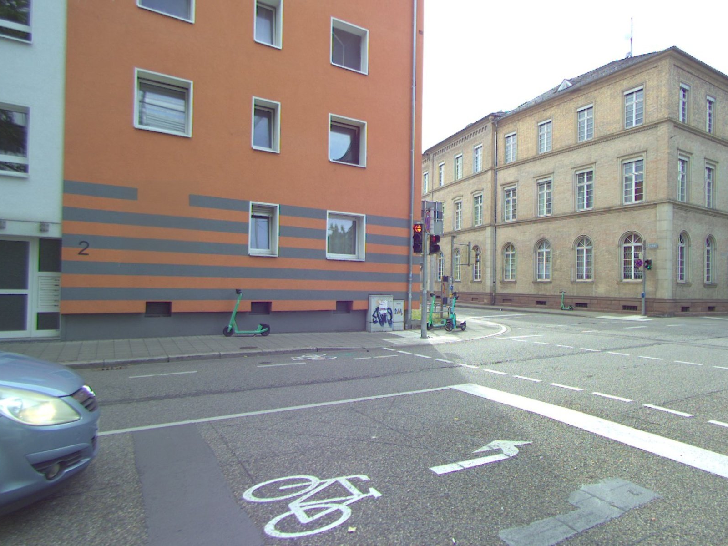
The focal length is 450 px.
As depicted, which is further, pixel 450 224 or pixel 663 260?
pixel 450 224

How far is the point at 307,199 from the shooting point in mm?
12819

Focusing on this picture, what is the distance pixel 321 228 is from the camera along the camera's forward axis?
13.0 m

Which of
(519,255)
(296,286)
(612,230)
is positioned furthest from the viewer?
(519,255)

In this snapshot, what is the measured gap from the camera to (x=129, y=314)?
35.2ft

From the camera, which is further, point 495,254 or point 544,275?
point 495,254

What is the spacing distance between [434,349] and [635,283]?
20281 mm

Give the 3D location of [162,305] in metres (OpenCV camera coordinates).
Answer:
(-4.98, 0.77, 11.21)

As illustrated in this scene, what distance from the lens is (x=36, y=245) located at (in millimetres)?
10149

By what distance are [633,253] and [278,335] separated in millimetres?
21194

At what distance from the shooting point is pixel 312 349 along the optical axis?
380 inches

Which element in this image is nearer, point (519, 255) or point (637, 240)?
point (637, 240)

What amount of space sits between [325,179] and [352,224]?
166 centimetres

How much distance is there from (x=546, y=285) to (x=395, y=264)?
62.5ft

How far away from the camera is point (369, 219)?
1381 centimetres

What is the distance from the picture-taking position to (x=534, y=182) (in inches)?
1218

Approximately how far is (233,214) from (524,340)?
26.7 feet

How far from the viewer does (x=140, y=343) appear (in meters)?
9.43

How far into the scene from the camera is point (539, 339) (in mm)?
11653

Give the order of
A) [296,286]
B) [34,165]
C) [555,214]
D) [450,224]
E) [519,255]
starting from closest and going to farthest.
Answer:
[34,165] < [296,286] < [555,214] < [519,255] < [450,224]

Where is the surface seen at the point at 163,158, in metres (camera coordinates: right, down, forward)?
(-4.82, -2.66, 10.94)

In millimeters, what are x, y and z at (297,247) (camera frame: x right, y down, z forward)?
(-1854, -684, 12670)

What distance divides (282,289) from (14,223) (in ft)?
19.6
